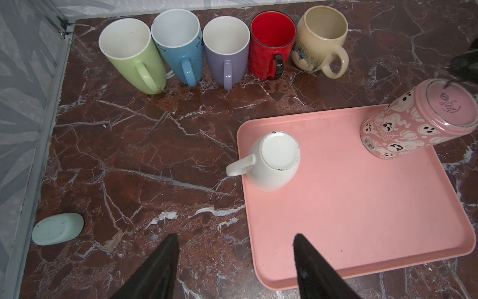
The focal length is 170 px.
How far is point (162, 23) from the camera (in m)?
0.293
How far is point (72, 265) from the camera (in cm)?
26.3
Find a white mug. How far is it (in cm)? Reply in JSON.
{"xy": [269, 166], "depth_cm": 21.1}
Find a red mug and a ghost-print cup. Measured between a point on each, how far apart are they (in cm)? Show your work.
Red mug: at (272, 27), depth: about 34.3 cm
Ghost-print cup: at (432, 115), depth: about 22.6 cm
Difference in the image plane: about 27.0 cm
Depth difference = 34.3 - 22.6 = 11.7 cm
Distance = sqrt(difference in the image plane^2 + depth difference^2) = sqrt(27.0^2 + 11.7^2) = 29.4 cm
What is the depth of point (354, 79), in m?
0.389
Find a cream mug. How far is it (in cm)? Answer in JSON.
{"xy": [322, 26], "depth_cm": 35.2}
